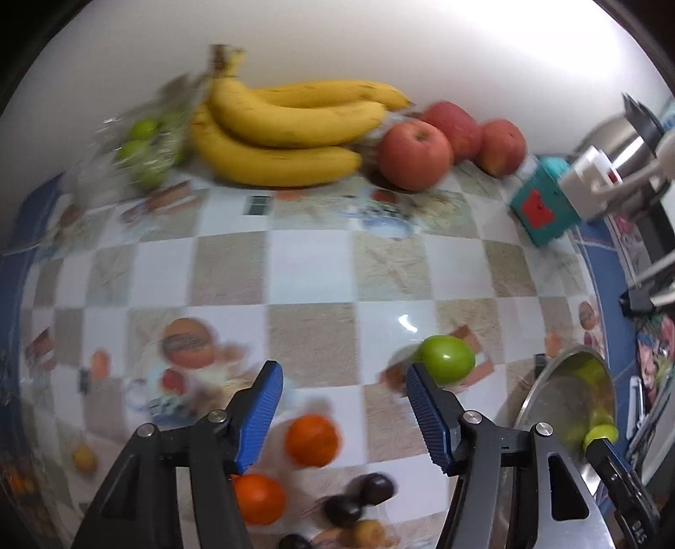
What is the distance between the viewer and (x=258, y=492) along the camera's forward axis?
0.397 ft

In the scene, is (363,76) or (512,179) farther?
(512,179)

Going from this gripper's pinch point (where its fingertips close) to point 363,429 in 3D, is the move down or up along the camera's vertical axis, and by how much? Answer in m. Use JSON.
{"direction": "down", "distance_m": 0.060}

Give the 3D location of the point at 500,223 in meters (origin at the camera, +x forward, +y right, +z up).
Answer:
(0.243, 0.178, 0.083)

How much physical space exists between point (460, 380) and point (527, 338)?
10.2 centimetres

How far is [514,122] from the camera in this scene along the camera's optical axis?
26.3 cm

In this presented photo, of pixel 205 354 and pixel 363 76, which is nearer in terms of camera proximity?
pixel 205 354

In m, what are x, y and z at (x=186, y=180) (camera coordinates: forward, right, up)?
(0.217, -0.164, 0.122)

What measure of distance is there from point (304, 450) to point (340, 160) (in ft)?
0.74

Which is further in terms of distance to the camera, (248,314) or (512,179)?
(512,179)

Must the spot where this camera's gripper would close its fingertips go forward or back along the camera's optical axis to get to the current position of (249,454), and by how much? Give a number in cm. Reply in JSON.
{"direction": "back", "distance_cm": 6.4}

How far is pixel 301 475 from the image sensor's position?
0.15 metres

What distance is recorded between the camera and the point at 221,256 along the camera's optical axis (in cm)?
19.3

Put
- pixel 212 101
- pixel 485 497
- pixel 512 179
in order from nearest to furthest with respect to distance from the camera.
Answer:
pixel 485 497
pixel 212 101
pixel 512 179

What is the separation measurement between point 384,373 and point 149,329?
191mm

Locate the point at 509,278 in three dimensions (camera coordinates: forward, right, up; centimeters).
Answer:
(22.1, 16.8, 1.9)

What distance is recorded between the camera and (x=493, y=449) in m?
0.06

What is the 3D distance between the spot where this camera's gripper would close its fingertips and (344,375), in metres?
0.05

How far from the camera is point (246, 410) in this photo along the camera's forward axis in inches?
3.10

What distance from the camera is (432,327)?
197 mm

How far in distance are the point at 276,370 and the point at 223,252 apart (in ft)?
0.42

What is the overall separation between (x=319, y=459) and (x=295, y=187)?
0.721ft

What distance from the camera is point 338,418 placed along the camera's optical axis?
17.0 cm

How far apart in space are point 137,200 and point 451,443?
12.91 inches

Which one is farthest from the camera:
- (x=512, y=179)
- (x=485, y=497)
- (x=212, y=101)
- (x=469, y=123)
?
(x=512, y=179)

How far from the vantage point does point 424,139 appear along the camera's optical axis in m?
0.19

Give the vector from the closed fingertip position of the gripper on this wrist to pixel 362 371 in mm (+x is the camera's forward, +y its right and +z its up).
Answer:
(51, 15, -18)
